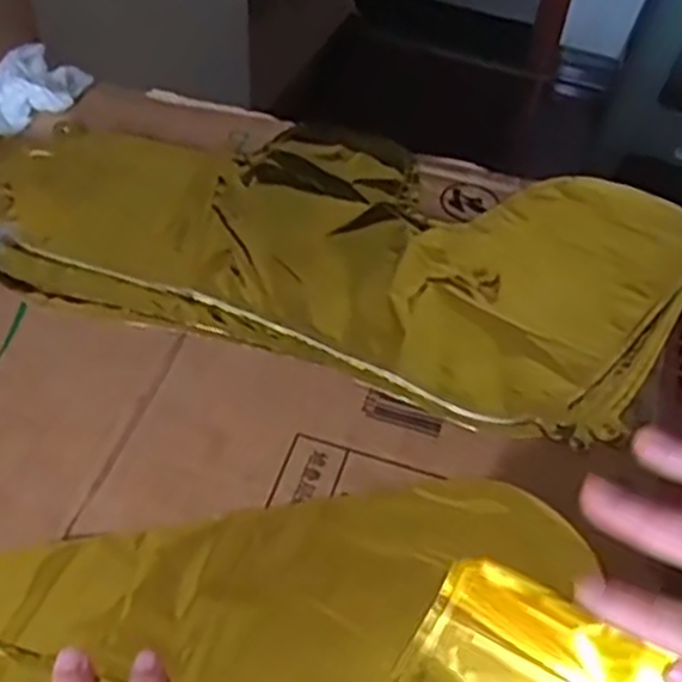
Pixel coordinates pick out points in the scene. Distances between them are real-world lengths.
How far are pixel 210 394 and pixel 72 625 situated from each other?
0.418 ft

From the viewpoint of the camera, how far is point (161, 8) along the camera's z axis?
1.330m

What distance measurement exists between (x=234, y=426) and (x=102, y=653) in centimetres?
11.9

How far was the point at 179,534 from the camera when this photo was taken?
0.367 meters

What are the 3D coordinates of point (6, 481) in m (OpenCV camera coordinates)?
(-0.148, 0.063, 0.380)

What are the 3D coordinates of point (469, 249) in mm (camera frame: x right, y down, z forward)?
(76, -54, 497)

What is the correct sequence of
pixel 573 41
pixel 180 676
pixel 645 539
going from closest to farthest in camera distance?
pixel 645 539
pixel 180 676
pixel 573 41

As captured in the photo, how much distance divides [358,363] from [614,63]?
213.1cm

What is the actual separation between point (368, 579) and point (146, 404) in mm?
139

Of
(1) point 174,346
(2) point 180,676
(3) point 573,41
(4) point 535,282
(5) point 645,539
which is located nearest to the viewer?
(5) point 645,539

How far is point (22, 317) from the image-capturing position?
449 millimetres

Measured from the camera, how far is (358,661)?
0.339 m

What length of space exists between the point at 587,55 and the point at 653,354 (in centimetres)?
204.2

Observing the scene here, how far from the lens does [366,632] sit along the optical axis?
13.64 inches

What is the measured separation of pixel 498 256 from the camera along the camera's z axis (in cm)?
49.2

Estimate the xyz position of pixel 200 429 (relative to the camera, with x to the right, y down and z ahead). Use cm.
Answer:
(-6.8, 4.2, 40.9)

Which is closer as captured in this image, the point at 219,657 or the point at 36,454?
the point at 219,657

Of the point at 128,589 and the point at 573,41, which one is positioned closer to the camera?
the point at 128,589

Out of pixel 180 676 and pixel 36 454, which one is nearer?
pixel 180 676

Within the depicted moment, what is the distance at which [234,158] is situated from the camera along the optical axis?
0.545m

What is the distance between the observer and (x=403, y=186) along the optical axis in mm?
542

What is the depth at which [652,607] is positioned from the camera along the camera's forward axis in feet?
0.837

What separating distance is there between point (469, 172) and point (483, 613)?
32.2 cm
